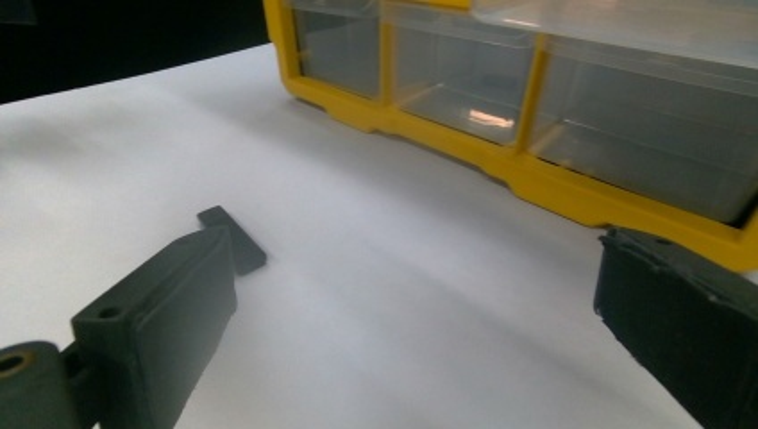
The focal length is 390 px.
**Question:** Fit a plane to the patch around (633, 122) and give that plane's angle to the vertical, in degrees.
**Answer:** 0

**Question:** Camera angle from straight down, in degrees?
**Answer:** 52

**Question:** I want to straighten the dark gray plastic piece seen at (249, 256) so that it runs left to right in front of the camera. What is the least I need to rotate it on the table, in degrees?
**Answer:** 50

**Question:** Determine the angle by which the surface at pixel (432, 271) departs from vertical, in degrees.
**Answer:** 90

